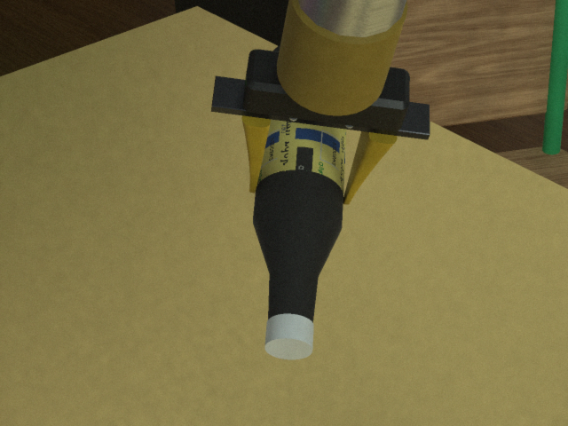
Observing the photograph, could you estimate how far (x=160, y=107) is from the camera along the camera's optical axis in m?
1.32

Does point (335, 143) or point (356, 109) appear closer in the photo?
point (356, 109)

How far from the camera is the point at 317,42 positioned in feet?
1.96

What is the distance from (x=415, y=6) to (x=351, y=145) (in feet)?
1.57

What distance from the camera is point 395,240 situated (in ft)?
3.51

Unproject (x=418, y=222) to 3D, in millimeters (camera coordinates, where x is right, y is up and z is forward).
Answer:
(130, -9, 1093)

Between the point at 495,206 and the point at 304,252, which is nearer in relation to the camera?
the point at 304,252

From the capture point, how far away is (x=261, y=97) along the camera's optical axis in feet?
2.16

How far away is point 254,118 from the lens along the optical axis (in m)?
0.68

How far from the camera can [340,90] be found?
624mm

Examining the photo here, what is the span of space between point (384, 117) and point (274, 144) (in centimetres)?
11.8

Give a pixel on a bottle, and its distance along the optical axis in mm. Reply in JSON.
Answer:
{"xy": [297, 225], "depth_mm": 728}

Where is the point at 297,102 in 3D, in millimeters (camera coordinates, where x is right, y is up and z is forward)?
(8, 63, 643)

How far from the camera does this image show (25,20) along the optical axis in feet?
11.46

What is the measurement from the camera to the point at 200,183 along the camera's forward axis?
1.17m

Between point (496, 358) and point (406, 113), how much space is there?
1.021 ft

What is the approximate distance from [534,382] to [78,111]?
2.161 ft

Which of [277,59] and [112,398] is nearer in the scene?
[277,59]
